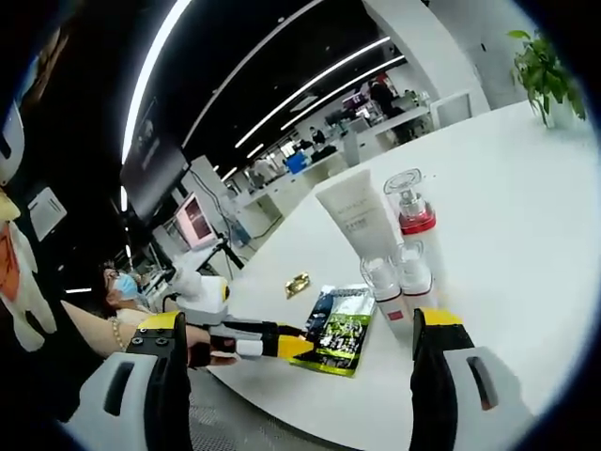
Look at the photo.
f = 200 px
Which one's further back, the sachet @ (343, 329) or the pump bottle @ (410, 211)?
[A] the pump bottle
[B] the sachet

[B]

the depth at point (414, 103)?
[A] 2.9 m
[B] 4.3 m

[A]

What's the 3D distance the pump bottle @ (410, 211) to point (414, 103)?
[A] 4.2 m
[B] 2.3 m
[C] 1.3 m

[A]

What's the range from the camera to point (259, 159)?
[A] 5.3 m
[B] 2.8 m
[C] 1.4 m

[A]

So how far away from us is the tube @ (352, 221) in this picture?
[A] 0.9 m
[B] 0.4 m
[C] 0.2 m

[C]

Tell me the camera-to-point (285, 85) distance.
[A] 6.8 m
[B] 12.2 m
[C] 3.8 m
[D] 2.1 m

[C]

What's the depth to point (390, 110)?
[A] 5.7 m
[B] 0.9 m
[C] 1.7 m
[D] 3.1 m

[D]

